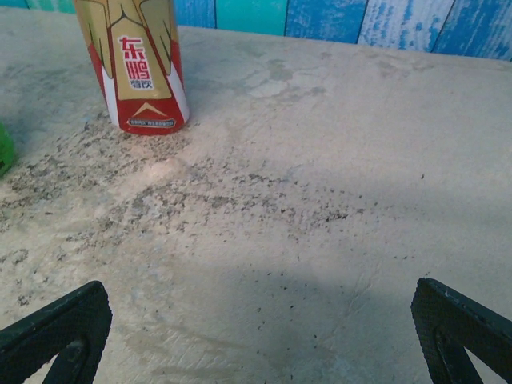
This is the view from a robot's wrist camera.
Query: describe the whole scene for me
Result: A red and gold can with Chinese characters stands on a worn, pale surface with dark speckles. Blue and teal painted panels run along the back, and a bit of something green shows at the left edge. Two dark gripper fingers come in from the bottom corners.
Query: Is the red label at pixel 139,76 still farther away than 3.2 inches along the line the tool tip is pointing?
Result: Yes.
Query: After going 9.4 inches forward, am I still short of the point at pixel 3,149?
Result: No.
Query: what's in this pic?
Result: A gripper's view of a stained, light-colored surface with a red and gold drink can near the back and blue-green panels behind it.
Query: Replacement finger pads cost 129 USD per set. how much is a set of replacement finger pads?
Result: A set costs 129 USD.
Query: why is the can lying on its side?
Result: It isn't on its side, the can is standing upright.
